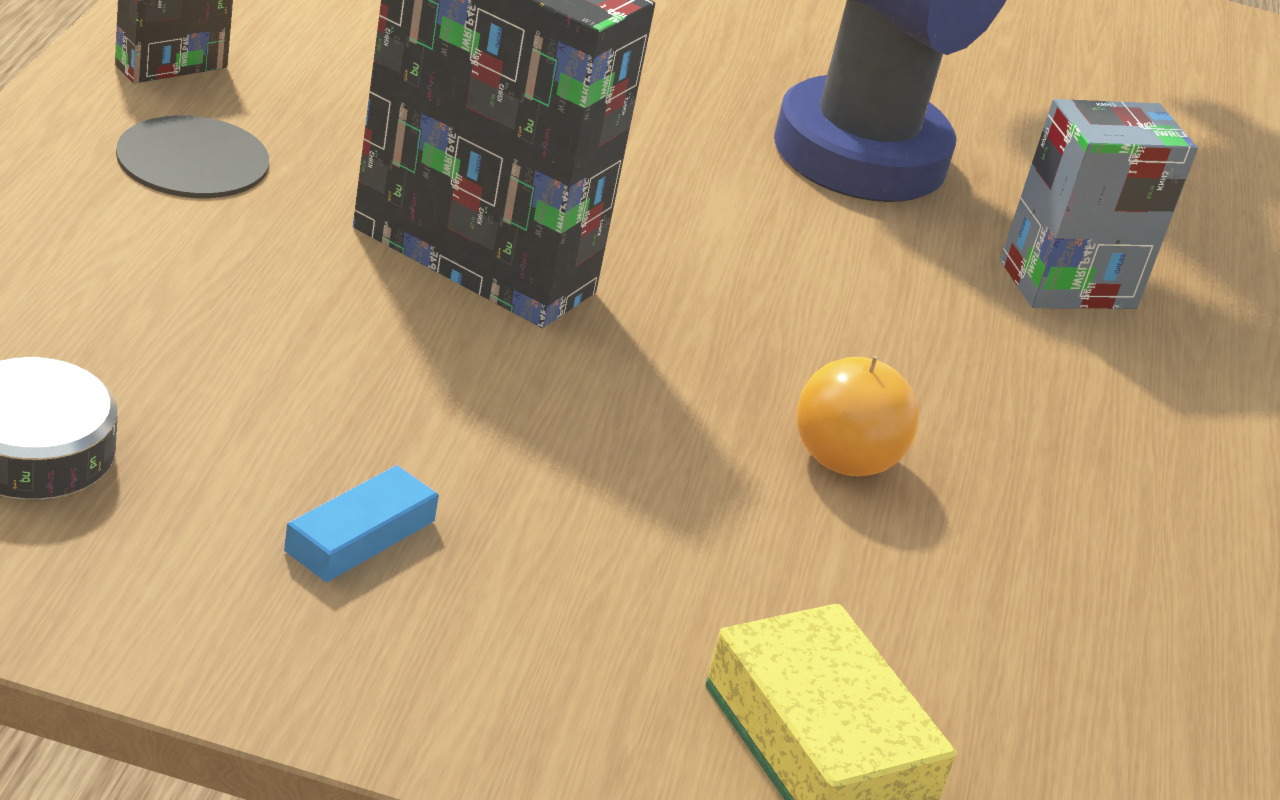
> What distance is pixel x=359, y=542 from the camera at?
1116 mm
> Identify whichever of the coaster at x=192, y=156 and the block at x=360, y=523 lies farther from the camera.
the coaster
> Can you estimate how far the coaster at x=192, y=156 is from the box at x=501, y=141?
241 mm
